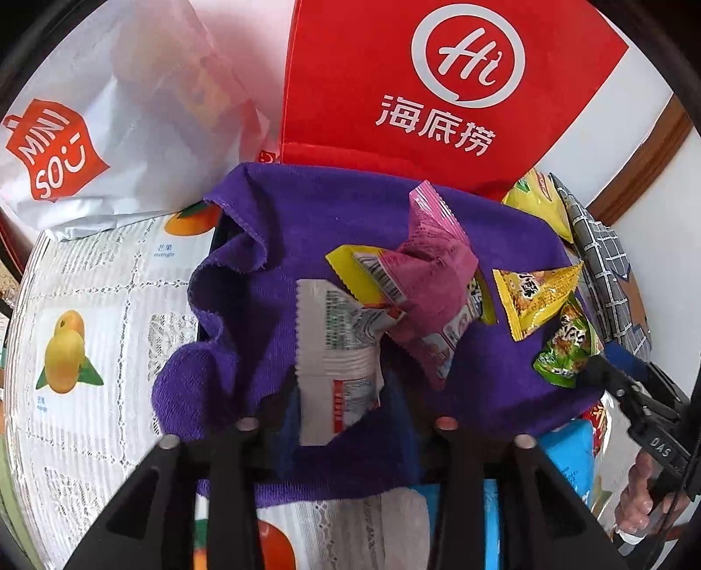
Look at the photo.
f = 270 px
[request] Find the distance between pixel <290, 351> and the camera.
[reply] Approximately 158 mm.
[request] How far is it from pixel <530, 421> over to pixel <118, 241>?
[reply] Approximately 356 mm.
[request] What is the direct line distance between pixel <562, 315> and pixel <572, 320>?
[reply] Approximately 14 mm.
